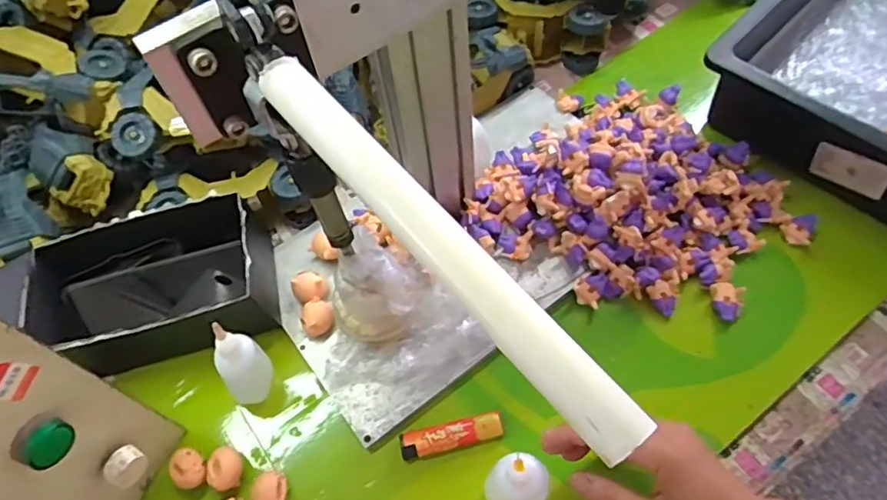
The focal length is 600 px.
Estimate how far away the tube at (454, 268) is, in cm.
21.5
